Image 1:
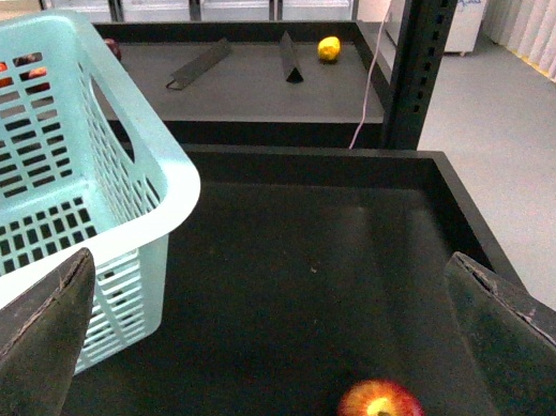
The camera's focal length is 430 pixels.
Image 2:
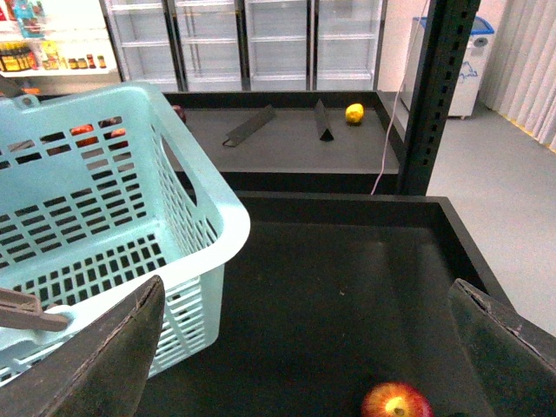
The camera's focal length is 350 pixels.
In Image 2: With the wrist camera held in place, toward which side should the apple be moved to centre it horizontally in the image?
left
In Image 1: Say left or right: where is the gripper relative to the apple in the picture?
left
